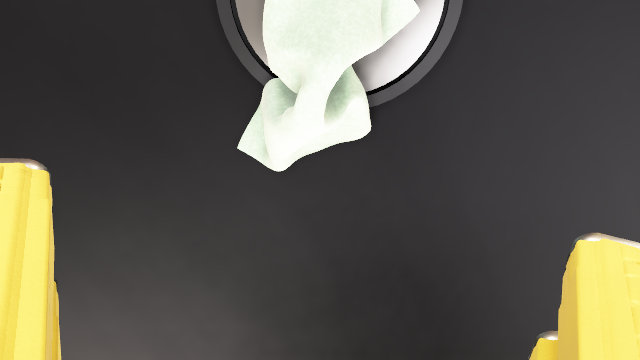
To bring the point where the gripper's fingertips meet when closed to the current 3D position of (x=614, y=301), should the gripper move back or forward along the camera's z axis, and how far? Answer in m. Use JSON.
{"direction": "back", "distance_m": 0.034}

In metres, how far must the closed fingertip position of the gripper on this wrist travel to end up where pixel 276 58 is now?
0.228

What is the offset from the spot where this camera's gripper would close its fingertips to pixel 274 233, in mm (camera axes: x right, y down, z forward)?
(-35, 21, 327)

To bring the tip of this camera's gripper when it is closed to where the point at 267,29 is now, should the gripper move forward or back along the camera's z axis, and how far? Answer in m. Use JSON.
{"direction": "forward", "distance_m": 0.208}

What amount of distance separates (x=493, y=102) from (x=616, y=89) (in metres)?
0.090

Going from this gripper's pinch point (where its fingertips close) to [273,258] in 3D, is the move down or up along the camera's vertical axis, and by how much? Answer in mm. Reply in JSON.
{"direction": "down", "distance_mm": 43}

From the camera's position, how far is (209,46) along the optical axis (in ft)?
1.360

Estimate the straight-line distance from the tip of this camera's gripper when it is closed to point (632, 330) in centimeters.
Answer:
7.2

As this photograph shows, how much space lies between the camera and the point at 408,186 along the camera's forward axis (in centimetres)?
45.5

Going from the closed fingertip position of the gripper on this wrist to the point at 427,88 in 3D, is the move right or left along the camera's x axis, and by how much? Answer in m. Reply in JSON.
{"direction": "right", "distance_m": 0.082}

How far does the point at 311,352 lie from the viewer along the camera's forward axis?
0.518 meters

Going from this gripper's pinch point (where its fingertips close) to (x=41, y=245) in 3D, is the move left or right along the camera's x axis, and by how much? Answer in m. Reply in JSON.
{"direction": "left", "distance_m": 0.047}

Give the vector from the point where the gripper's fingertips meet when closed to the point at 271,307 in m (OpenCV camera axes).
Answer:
(-0.039, 0.088, 0.355)

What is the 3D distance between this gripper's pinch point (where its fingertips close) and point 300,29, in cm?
22.8

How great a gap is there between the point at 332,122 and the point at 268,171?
0.105 meters

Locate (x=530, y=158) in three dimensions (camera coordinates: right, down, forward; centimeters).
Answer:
(16.3, -1.7, 44.5)

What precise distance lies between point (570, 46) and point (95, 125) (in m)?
0.356

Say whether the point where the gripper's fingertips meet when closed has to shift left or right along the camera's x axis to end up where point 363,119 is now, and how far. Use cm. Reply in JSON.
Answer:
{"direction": "right", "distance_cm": 3.4}

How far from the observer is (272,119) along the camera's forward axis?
375 mm

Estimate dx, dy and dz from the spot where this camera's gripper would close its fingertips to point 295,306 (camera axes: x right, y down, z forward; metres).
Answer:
(-0.019, 0.087, 0.355)
